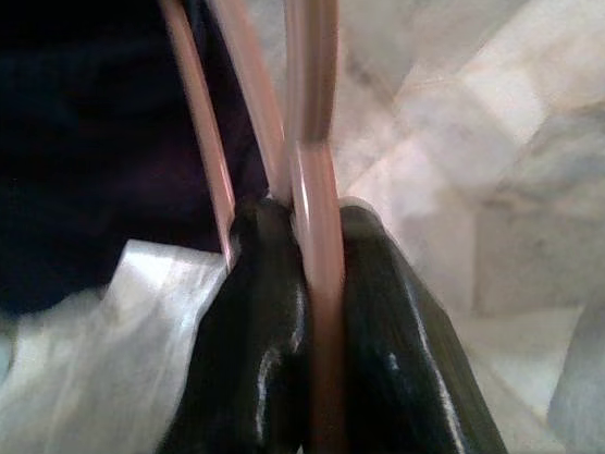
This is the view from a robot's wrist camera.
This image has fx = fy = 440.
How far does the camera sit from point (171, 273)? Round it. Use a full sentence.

Point (171, 273) lies at roughly 82 cm from the camera.

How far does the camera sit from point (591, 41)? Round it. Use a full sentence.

Point (591, 41) lies at roughly 76 cm from the camera.

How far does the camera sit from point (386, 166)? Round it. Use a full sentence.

Point (386, 166) lies at roughly 78 cm from the camera.

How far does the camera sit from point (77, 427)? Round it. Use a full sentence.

Point (77, 427) lies at roughly 80 cm from the camera.

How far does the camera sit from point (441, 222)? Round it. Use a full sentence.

Point (441, 222) lies at roughly 74 cm from the camera.

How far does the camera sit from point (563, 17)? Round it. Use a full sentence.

Point (563, 17) lies at roughly 78 cm from the camera.

